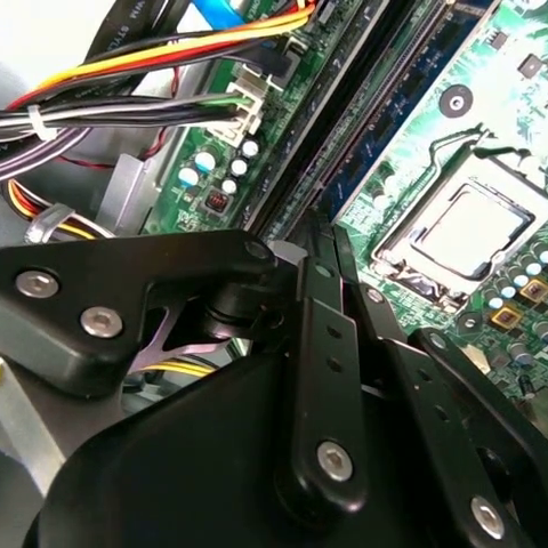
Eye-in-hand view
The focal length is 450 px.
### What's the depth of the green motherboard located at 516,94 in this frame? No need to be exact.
Approximately 16cm.

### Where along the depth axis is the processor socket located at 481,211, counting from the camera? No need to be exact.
Around 18cm.

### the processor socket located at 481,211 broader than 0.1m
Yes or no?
no

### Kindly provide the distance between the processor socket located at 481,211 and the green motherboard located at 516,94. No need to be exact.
The distance is about 5cm.

